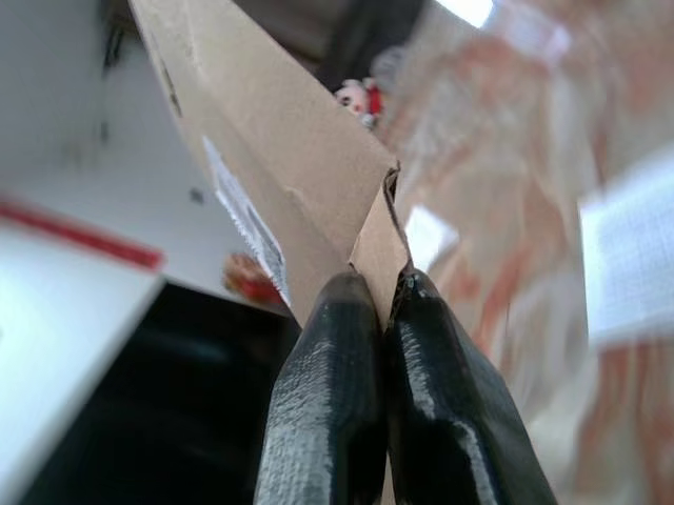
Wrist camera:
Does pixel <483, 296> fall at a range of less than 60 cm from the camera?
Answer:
Yes
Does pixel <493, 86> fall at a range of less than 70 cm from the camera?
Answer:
Yes
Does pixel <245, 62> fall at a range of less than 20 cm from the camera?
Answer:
Yes
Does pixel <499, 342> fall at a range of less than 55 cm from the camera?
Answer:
Yes
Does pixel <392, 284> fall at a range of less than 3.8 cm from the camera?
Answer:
No
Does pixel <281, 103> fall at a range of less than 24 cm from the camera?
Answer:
Yes
